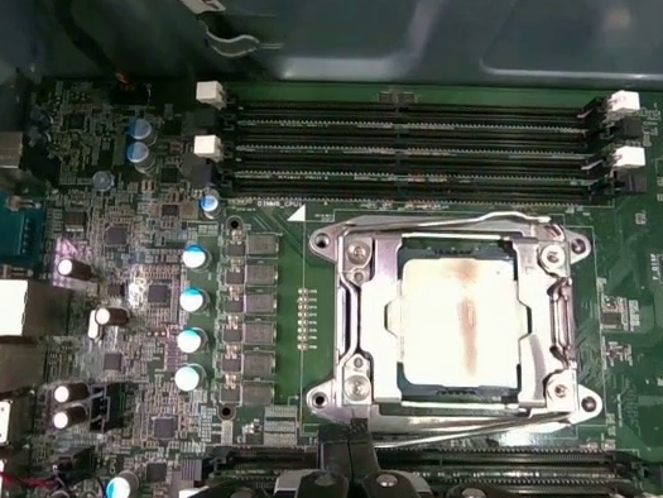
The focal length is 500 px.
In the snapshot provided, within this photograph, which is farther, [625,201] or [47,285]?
[625,201]

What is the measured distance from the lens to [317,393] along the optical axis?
6.80 inches

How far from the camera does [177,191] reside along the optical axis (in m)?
0.183

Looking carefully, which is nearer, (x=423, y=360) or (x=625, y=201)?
(x=423, y=360)

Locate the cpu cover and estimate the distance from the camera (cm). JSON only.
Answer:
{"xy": [455, 244], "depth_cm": 18.3}

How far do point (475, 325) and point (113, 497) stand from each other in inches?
5.18

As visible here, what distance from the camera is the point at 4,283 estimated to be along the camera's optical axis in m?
0.146

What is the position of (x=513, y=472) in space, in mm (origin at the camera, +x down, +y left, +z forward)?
(75, -61, 169)

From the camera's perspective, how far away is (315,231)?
0.181 m

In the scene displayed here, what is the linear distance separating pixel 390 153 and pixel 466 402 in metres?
0.092

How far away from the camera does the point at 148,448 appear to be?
0.167 metres

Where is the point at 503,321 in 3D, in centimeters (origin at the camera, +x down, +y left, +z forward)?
(2.5, -5.9, 17.3)

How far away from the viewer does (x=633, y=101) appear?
7.00 inches

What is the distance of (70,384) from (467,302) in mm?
136

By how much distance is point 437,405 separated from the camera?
16.8 cm

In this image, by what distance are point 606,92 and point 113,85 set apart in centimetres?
19.1

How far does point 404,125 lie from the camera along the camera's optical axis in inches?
7.46
